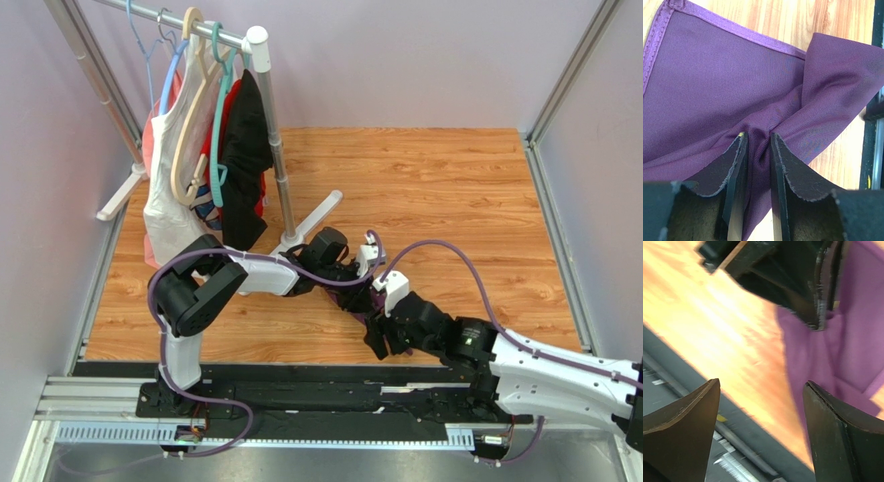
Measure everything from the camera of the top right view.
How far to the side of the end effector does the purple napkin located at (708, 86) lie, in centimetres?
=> That's 3.3 cm left.
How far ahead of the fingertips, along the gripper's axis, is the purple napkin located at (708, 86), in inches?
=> The purple napkin located at (708, 86): 1.2 in.
